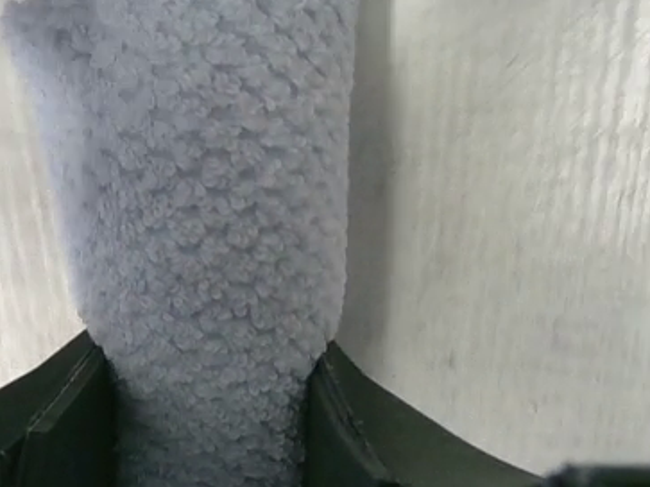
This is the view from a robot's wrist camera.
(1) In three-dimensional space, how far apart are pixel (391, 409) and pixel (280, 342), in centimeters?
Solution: They're about 2.3 centimeters apart.
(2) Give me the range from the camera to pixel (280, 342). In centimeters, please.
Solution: Around 11.3 centimeters.
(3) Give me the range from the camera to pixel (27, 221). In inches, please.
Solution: Close to 6.5 inches.
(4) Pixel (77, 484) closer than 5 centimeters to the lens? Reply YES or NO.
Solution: NO
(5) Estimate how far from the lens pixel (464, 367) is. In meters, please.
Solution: Roughly 0.163 meters from the viewpoint.
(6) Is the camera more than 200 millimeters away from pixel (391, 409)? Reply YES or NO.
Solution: NO
